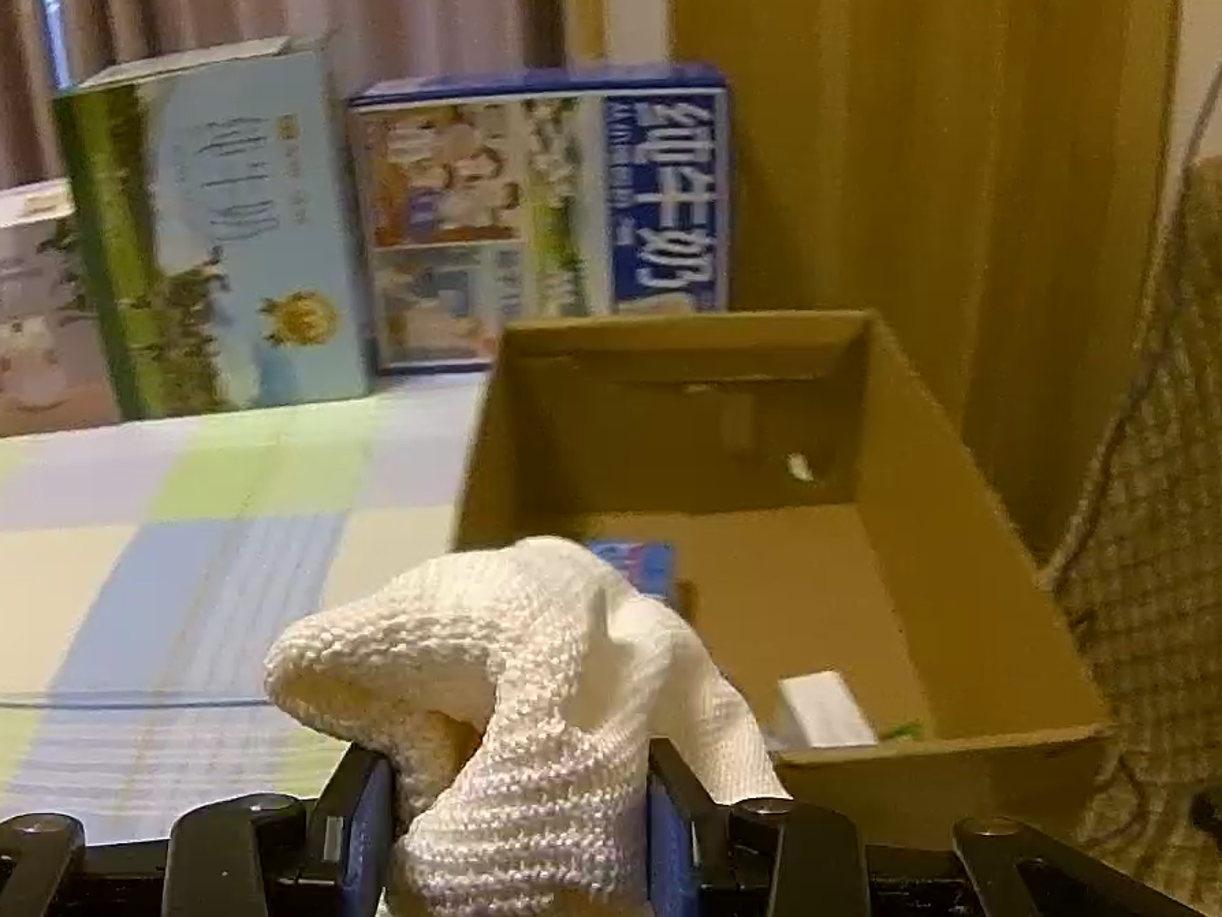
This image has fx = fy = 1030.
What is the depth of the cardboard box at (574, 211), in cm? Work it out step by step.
Physical size ≈ 27.5 cm
Edges: (365, 229), (729, 199)
Size in pixels = √((729 - 365)² + (229 - 199)²) = 365 px
Depth = focal length × physical size / size in pixels = 1030 × 27.5 / 365 = 77.6 cm
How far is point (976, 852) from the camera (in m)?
0.080
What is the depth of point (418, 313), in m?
0.792
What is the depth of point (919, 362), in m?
0.925
